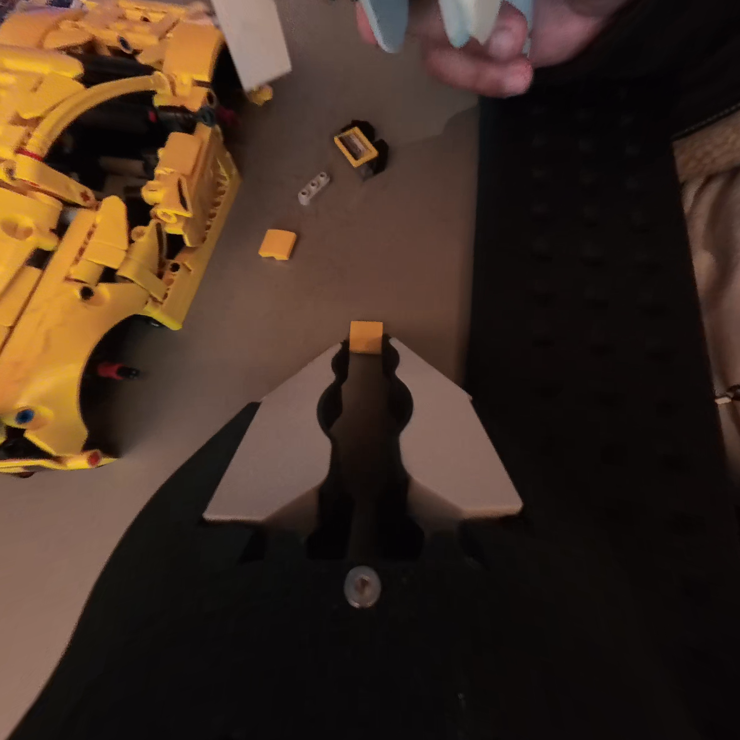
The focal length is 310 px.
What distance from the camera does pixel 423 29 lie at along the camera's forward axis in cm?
13.3

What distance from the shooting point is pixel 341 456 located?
0.14 metres

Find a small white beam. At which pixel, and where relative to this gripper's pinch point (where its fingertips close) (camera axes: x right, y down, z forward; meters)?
[313,188], offset (-0.032, -0.091, 0.027)

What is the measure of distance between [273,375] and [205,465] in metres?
0.08

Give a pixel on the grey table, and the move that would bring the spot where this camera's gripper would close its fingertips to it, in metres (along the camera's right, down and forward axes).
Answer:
(360,272), offset (-0.005, -0.039, 0.017)

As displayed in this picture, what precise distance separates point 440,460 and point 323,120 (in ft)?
0.75

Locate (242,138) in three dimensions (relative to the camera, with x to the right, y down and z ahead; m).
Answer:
(-0.081, -0.148, 0.199)

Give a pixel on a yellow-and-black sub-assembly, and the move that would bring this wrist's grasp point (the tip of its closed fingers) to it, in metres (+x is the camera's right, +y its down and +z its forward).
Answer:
(360, 150), offset (-0.006, -0.117, 0.034)

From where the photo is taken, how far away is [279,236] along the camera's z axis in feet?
0.56

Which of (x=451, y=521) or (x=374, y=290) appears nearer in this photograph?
(x=451, y=521)

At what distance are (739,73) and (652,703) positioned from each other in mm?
260

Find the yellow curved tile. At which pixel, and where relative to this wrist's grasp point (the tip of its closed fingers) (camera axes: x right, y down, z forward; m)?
[277,244], offset (-0.051, -0.054, 0.017)

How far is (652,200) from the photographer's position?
0.15 meters

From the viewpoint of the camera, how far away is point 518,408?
128 mm

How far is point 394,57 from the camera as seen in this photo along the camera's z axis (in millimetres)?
216

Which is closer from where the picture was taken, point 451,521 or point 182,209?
point 451,521

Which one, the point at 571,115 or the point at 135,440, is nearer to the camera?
the point at 135,440

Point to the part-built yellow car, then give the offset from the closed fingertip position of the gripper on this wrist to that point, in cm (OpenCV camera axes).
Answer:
[100, 240], offset (-10.6, -3.7, -3.0)

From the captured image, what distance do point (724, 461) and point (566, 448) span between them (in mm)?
58

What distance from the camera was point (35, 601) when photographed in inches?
5.11

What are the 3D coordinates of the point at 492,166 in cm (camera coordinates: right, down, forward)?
(6.7, -11.1, 17.0)

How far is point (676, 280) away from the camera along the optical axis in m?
0.14
